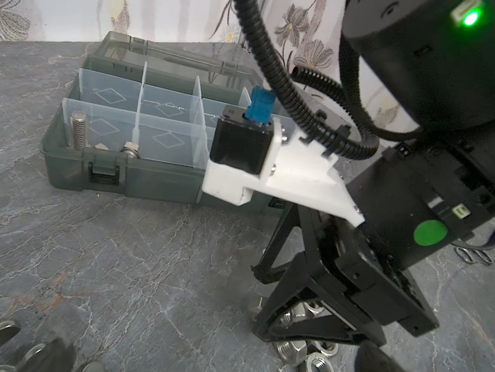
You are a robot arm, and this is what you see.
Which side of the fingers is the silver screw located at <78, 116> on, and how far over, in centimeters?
left by 12.6
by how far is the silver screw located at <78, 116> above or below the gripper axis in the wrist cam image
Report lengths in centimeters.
up by 2.4
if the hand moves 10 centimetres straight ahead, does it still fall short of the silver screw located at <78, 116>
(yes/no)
Yes
